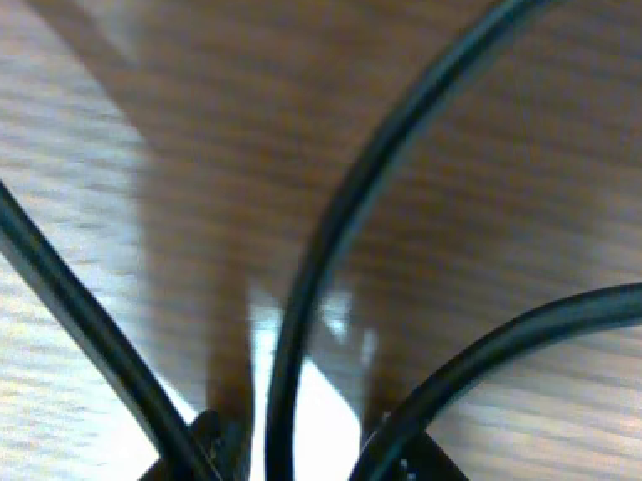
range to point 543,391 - 91 millimetres
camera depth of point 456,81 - 72 millimetres
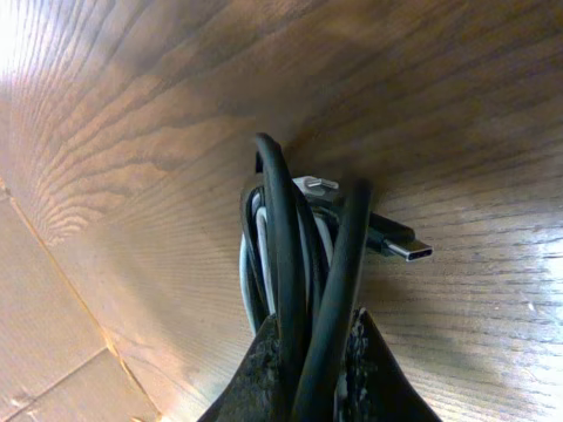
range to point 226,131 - 154 millimetres
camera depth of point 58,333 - 811 millimetres
